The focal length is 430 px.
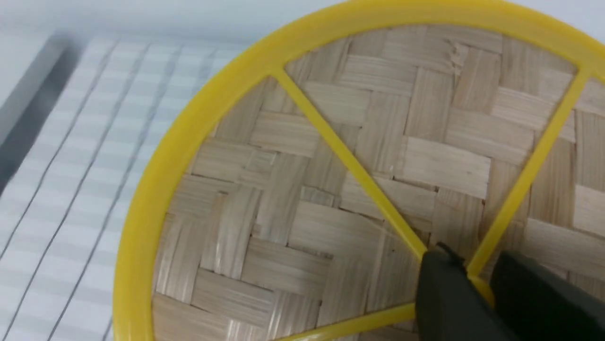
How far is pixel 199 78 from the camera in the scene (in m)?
0.56

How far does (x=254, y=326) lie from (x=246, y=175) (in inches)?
1.88

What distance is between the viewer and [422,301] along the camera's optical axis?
0.366ft

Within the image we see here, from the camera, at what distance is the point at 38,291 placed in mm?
422

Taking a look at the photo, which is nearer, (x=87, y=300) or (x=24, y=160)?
(x=87, y=300)

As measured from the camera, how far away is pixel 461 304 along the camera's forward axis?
90 mm

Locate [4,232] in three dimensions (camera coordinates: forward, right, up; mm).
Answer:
(457, -321, -61)

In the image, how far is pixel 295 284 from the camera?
12.9 cm

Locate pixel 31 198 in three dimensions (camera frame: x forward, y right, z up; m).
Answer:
(0.477, -0.304, -0.025)

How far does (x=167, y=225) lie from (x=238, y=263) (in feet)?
0.09

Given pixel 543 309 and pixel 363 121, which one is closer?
pixel 543 309

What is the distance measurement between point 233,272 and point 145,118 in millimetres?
448

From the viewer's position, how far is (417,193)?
0.446 ft

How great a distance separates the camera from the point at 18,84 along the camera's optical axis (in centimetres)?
55.3

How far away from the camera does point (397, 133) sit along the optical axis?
5.67 inches

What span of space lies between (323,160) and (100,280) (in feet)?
1.19

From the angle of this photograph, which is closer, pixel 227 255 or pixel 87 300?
pixel 227 255

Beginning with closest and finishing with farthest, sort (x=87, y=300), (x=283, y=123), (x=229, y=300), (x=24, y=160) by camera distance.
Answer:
(x=229, y=300), (x=283, y=123), (x=87, y=300), (x=24, y=160)

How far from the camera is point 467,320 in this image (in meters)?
0.09

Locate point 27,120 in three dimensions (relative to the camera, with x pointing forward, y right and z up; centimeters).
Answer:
(54.1, -35.0, 7.0)

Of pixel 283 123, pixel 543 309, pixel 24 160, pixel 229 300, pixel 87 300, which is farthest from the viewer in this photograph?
pixel 24 160

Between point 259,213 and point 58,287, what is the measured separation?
37.6cm

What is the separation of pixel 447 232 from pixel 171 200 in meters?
0.09
